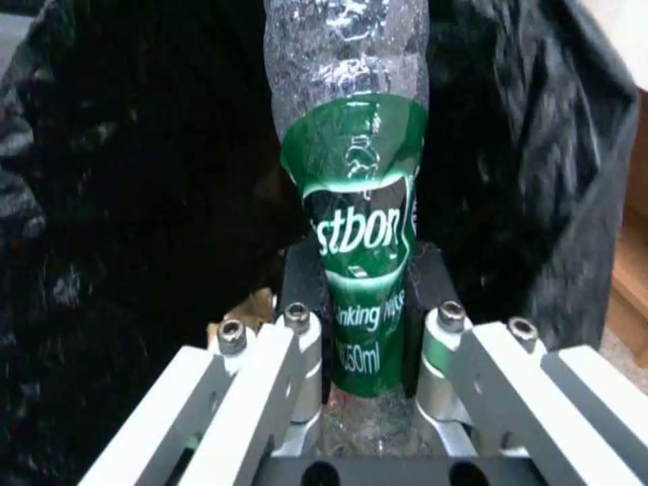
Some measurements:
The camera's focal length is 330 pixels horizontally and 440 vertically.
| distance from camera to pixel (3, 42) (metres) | 0.407 |
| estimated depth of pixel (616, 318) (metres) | 0.584 |
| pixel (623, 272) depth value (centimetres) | 58.9 |
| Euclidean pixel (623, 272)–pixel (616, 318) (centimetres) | 6.4 |
